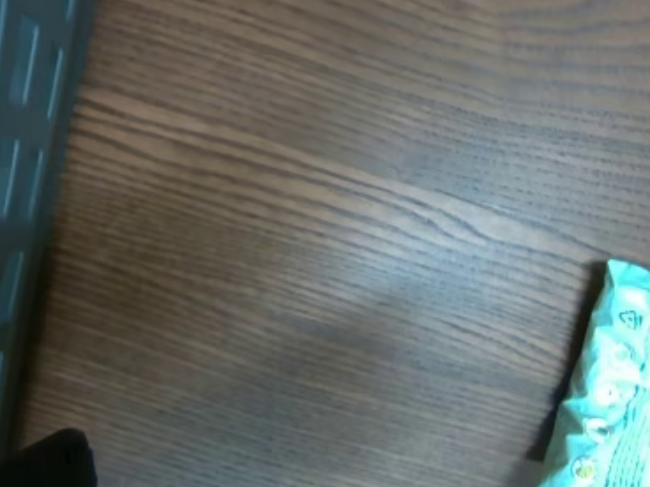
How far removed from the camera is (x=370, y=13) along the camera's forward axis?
0.867 feet

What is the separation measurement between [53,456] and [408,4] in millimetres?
239

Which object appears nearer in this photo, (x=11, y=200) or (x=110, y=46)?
(x=11, y=200)

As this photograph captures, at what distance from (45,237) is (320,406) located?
14.1cm

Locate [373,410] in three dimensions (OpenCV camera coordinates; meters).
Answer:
(0.023, 0.077, 0.261)

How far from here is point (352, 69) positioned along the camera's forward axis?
264 millimetres

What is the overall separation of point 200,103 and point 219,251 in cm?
6.7

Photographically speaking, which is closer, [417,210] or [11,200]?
[11,200]

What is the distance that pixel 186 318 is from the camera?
26.3cm

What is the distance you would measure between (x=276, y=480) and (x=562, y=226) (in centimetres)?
17.7

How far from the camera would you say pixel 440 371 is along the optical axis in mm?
260

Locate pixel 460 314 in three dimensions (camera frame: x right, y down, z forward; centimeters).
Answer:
(6.3, 3.3, 26.1)

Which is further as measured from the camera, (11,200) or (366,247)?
(366,247)

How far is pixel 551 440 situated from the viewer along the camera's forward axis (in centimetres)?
25.9

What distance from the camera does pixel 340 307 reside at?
262 mm

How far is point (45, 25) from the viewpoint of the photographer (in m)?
0.207

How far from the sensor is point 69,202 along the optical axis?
0.265 metres

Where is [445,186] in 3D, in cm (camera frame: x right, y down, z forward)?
(5.6, -2.6, 26.2)

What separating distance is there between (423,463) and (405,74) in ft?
0.590

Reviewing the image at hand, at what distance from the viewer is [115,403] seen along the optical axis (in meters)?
0.264
